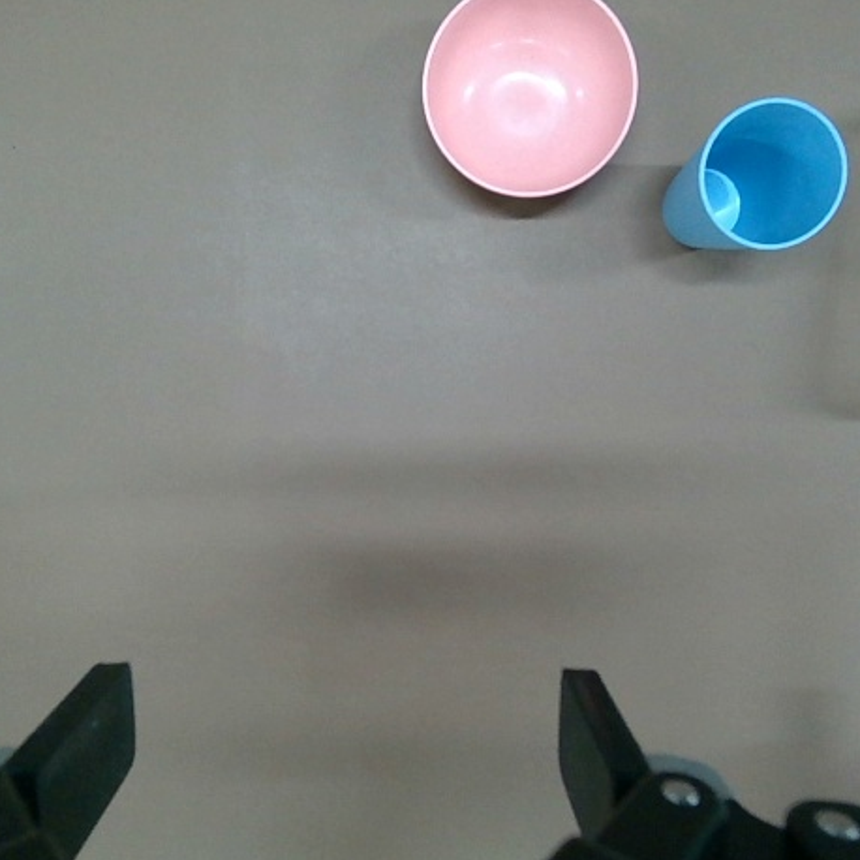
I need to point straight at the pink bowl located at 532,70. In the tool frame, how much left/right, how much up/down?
right by 4.0 in, up by 10.1 in
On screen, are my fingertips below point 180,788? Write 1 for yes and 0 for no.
0
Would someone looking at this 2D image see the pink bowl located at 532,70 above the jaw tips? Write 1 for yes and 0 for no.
1
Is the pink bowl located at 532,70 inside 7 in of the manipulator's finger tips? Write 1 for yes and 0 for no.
0
